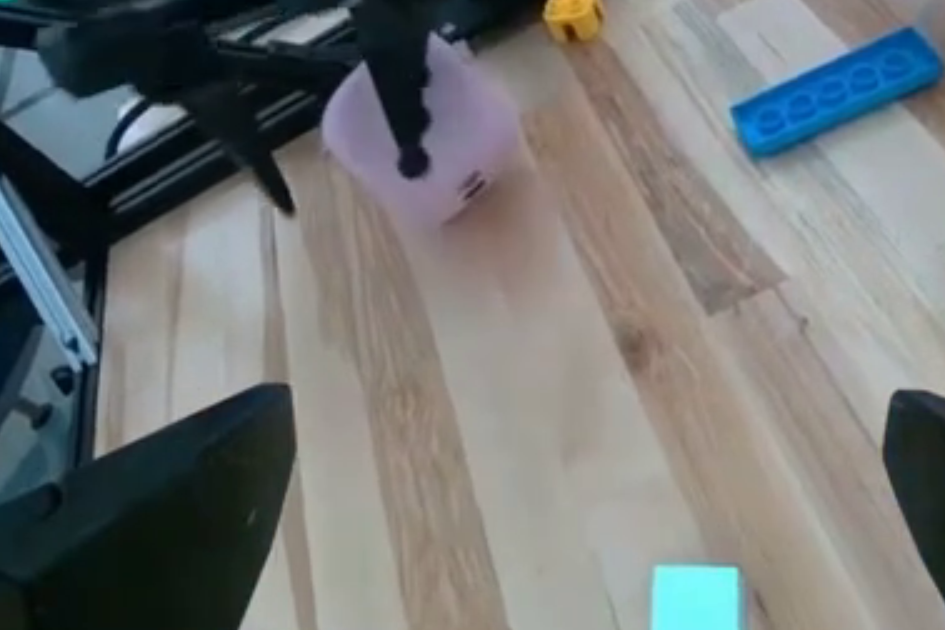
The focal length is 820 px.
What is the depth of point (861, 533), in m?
0.30
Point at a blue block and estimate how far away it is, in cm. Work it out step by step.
Pixel: (886, 68)
Edge pixels: (738, 136), (930, 50)
Size in pixels = sqrt((930 - 738)^2 + (136 - 50)^2) = 210 px
Actual size: about 9.8 cm
Depth = focal length * actual size / size in pixels = 820 * 9.8 / 210 = 38.3 cm
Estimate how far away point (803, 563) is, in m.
0.30
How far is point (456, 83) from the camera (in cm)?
41.7
